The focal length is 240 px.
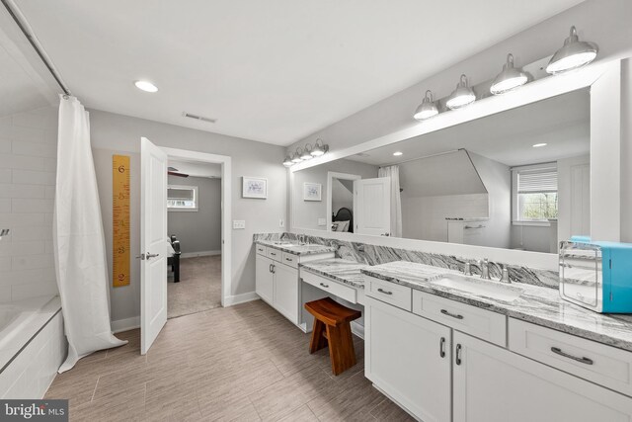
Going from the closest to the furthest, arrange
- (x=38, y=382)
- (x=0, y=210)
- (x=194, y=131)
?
1. (x=38, y=382)
2. (x=0, y=210)
3. (x=194, y=131)

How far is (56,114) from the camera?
236 cm

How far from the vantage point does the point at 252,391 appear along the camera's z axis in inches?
69.4

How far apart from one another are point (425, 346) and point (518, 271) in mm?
759

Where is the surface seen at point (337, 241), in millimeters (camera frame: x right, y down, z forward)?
(260, 374, 2893)

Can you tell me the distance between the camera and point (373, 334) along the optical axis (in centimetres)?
170

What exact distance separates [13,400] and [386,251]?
265 centimetres

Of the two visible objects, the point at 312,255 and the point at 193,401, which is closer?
the point at 193,401

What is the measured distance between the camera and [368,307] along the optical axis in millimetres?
1732

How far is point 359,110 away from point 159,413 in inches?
119

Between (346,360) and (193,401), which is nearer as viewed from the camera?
(193,401)

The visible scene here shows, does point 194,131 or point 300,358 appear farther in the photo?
point 194,131

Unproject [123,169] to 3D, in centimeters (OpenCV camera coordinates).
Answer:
(-220, -47, 271)

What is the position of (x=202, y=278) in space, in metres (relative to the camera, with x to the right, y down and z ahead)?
(-2.28, 1.36, 4.78)

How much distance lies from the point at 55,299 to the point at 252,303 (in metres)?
2.01

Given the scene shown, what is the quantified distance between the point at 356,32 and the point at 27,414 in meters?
2.98

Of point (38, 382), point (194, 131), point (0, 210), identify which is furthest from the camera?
point (194, 131)

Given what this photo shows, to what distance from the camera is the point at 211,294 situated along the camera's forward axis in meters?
3.85

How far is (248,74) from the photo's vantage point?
192cm

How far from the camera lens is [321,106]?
2.48 m

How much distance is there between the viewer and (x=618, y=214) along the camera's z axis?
1.12 meters

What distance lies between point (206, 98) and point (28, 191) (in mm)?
1915

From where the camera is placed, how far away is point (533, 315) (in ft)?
3.29
